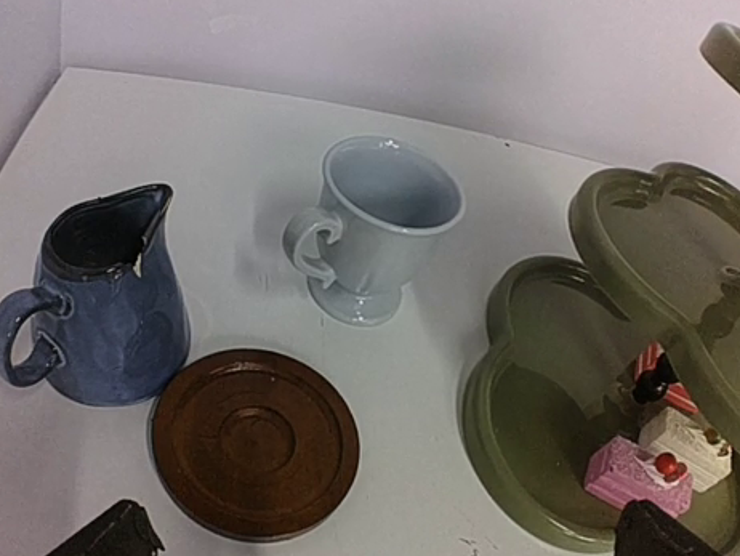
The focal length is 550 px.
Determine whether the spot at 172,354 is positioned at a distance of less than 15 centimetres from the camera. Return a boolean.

False

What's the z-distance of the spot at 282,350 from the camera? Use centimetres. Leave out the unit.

32.7

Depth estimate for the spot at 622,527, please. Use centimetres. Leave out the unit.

9.1

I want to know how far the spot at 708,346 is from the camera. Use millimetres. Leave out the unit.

229

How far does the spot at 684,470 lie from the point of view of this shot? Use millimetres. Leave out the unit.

280

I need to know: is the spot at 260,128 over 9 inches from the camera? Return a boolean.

True

